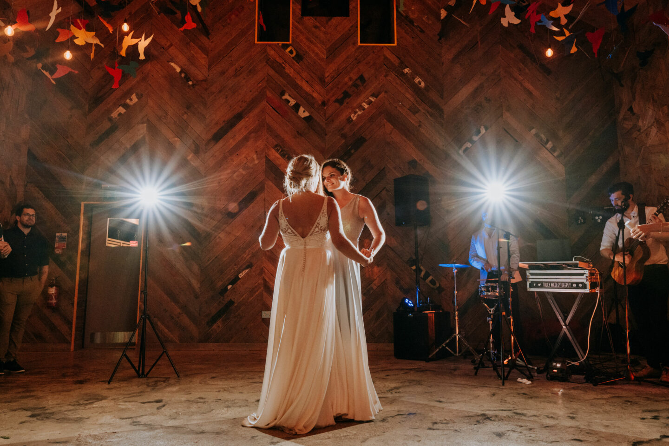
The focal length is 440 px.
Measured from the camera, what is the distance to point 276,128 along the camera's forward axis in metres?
6.61

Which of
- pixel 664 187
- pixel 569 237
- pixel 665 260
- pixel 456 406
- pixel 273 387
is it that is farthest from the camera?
pixel 569 237

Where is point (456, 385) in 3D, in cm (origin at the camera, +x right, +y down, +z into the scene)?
(111, 147, 399)

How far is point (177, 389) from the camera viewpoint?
384 cm

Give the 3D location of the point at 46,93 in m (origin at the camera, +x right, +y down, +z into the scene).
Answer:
(-4.33, -1.95, 6.61)

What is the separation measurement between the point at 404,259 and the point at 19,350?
18.3 ft

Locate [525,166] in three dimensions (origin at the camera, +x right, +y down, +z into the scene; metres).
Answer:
(2.80, -0.83, 6.46)

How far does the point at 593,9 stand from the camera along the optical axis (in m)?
6.03

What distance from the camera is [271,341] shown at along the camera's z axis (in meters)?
2.82

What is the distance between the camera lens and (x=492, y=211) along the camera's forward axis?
645 cm

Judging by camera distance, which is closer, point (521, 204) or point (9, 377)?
point (9, 377)

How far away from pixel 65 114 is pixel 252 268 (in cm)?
365

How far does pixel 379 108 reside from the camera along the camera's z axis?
21.7 ft

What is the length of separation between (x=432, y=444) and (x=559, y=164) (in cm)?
528

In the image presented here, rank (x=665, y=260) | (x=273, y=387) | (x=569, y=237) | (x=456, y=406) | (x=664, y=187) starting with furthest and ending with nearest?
(x=569, y=237) > (x=664, y=187) > (x=665, y=260) > (x=456, y=406) > (x=273, y=387)

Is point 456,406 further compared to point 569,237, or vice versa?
point 569,237

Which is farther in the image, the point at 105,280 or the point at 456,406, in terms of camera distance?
the point at 105,280

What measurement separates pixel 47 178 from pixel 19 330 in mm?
2602

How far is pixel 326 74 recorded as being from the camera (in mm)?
6641

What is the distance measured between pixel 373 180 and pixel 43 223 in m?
4.89

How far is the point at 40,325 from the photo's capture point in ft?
20.8

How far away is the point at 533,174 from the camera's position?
6445 millimetres

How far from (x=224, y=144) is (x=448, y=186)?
11.1 ft
